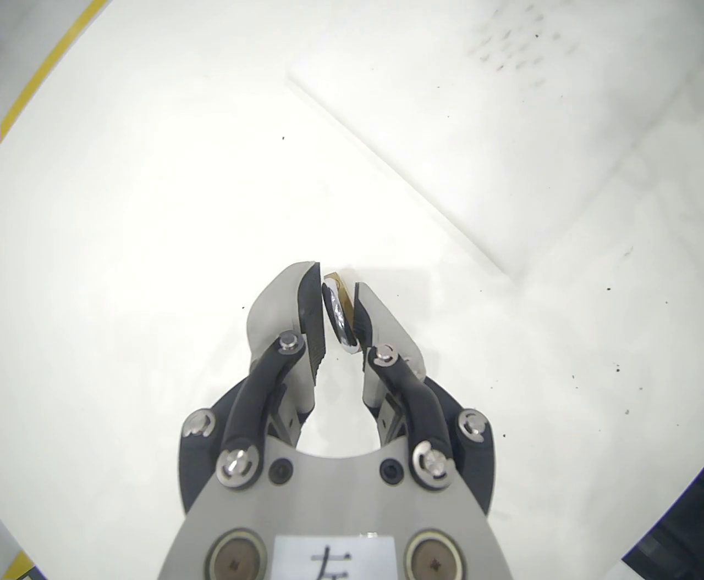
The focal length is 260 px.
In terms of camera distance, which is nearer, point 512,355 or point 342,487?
point 342,487

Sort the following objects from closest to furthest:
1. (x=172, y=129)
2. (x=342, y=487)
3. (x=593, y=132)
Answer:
(x=342, y=487)
(x=593, y=132)
(x=172, y=129)

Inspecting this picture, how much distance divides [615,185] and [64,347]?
40.6 centimetres

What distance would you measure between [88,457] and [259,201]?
0.237 metres

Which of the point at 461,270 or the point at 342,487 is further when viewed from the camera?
the point at 461,270

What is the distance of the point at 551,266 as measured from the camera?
0.159m

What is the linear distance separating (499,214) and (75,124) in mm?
324

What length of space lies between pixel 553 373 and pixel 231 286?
21.6 centimetres

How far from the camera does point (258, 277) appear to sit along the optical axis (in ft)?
0.576

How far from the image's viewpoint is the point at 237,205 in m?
0.177

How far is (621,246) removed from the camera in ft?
0.509

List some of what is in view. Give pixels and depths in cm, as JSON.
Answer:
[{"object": "lock", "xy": [337, 321], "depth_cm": 10.8}]

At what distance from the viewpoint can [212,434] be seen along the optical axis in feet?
0.230

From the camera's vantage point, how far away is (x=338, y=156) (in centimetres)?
17.0

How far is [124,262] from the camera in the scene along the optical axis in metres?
0.185

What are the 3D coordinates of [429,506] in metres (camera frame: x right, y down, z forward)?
(0.019, 0.046, 0.054)

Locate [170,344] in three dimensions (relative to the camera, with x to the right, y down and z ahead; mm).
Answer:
(-121, 38, 181)

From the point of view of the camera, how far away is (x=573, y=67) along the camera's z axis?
0.506 ft
